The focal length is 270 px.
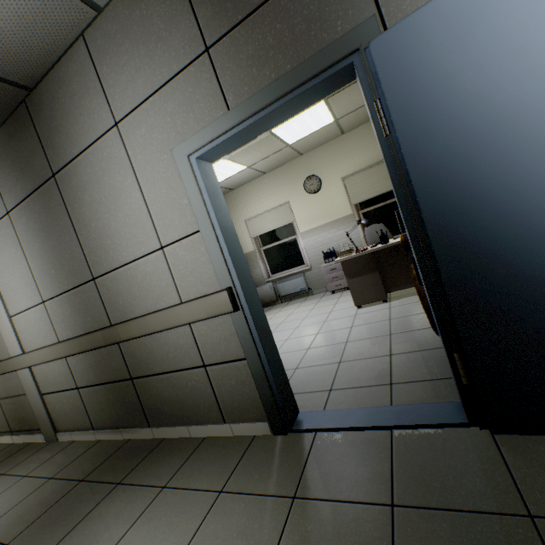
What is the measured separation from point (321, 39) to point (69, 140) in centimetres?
217

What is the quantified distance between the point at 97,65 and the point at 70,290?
1.98 meters

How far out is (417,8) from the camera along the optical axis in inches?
46.4

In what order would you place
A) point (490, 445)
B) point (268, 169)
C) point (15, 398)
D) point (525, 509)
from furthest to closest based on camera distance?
point (268, 169), point (15, 398), point (490, 445), point (525, 509)

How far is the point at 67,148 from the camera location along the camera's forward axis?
235 centimetres

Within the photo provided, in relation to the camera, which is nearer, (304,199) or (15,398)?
(15,398)

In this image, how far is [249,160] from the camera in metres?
5.61

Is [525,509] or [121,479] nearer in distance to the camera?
[525,509]

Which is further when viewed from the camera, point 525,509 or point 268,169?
point 268,169

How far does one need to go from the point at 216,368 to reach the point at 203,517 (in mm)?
880

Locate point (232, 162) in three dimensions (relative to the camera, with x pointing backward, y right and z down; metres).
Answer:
(-5.41, -0.80, -2.19)

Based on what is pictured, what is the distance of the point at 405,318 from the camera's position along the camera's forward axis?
337 cm

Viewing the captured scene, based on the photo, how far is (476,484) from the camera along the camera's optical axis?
47.6 inches

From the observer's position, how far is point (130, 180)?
2143 mm

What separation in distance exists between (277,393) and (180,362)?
0.88m

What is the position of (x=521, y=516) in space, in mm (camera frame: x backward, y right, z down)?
(-1042, 952, 933)

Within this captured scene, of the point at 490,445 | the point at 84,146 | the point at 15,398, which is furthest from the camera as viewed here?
the point at 15,398

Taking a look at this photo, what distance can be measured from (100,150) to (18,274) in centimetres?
192

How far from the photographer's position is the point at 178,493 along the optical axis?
69.9 inches

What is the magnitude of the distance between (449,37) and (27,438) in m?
5.67

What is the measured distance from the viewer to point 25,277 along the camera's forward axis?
9.73 feet

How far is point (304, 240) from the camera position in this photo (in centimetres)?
684

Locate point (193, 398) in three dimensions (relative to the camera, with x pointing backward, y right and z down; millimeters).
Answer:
(-2316, -670, 1068)
